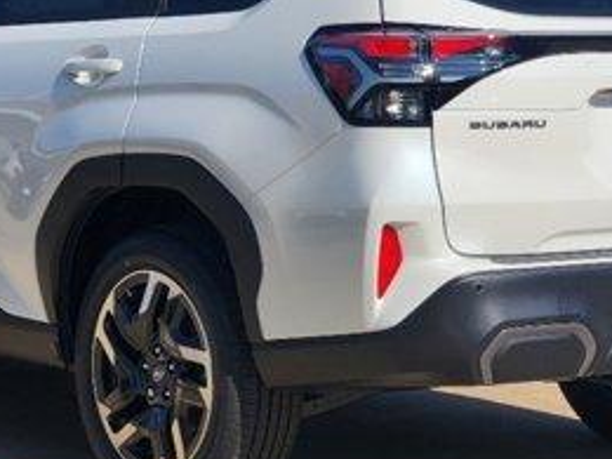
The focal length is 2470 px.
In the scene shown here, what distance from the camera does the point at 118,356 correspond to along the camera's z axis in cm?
692

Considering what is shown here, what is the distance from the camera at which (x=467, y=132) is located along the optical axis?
6.12 metres

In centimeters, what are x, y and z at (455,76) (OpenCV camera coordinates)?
(37, -38, 609)

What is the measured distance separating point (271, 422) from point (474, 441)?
1.57 metres

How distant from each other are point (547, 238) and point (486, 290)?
0.81 ft

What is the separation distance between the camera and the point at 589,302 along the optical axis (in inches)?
247

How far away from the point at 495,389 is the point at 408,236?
2914 millimetres

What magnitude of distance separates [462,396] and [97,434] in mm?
2116

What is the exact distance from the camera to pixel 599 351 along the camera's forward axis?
6310 mm

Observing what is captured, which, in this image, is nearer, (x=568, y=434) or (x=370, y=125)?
(x=370, y=125)

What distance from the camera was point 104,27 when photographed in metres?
6.97

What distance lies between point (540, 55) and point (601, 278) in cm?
59

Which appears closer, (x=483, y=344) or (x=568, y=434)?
(x=483, y=344)

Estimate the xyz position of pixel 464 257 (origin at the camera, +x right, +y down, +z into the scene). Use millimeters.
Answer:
(394, 70, 6141)

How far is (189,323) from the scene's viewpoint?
6.70 metres

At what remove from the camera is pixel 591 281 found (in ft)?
20.6

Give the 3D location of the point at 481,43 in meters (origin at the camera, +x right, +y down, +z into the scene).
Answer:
(0.44, -0.46, 6.13)

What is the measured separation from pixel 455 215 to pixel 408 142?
0.22 meters

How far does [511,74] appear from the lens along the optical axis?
6158 mm

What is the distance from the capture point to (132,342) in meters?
6.87

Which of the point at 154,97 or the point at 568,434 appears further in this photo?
the point at 568,434
